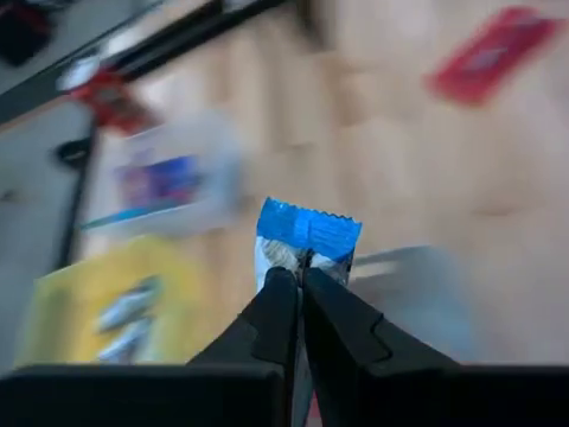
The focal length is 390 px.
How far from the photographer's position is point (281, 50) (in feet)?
1.729

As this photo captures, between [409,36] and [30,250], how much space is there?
7.709 feet

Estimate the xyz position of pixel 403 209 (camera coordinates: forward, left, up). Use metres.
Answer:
(0.350, -0.106, 0.004)

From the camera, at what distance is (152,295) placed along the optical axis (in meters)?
0.412

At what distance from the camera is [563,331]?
0.264m

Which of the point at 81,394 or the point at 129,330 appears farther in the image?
the point at 129,330

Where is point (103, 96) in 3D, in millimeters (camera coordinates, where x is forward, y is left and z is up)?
(500, 242, 156)

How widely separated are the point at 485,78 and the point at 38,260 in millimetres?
2306

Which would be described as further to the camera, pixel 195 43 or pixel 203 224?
pixel 195 43

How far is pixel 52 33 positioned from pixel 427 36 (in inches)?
164.07

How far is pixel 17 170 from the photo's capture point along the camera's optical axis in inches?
103.46

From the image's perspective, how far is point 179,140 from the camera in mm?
477

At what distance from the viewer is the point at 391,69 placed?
1.406 ft

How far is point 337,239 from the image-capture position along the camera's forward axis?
11.1 cm

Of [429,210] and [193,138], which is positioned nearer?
[429,210]

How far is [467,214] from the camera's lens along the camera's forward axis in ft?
1.066

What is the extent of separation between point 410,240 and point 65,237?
1.506 feet

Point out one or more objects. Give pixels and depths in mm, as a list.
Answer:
- blue-and-silver mini bar [306, 237]: 112 mm
